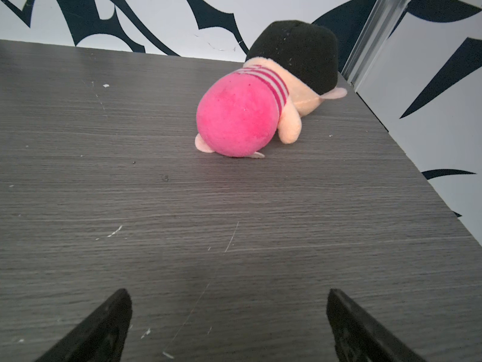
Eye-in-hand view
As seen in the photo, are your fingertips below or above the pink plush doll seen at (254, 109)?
below

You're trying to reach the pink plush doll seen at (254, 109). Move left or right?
right

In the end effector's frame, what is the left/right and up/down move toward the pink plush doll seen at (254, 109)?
right by 0.9 inches / up by 2.4 inches

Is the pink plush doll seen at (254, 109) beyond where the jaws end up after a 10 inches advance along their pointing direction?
no

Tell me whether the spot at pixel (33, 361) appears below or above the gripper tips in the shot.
below

